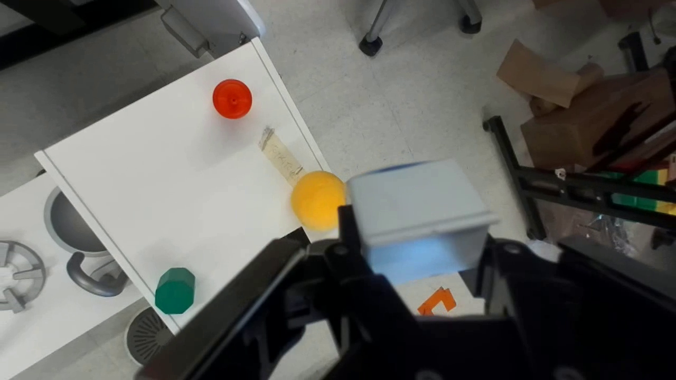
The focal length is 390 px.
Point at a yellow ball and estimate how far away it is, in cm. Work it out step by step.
Position in the image: (318, 194)
Edge pixels: (308, 227), (327, 172)
Span in the image = √((327 - 308)² + (227 - 172)²) = 58 px
Actual span ≈ 6.4 cm
Depth = focal length · actual span / span in the image = 390 · 6.4 / 58 = 43.0 cm
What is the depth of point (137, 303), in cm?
118.2
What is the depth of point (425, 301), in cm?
143.7
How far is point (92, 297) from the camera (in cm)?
77.0
